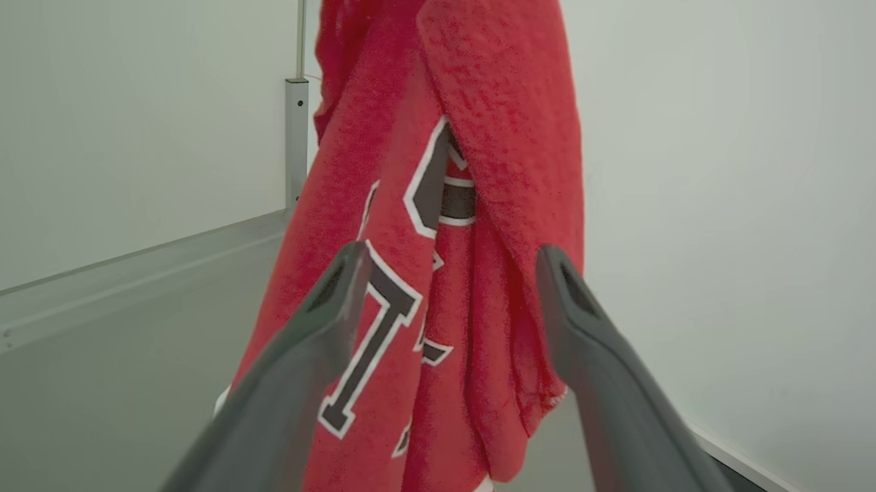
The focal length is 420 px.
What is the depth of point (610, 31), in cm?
59.5
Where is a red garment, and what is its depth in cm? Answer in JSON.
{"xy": [411, 12], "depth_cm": 11.9}
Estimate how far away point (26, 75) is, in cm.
50.0
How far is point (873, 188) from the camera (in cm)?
45.2
